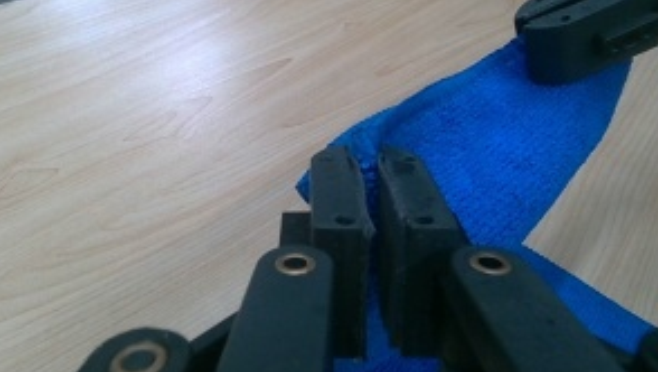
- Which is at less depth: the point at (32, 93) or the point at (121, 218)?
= point at (121, 218)
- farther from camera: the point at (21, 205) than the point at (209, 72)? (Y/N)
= N
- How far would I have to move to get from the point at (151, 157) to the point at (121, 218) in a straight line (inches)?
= 1.7
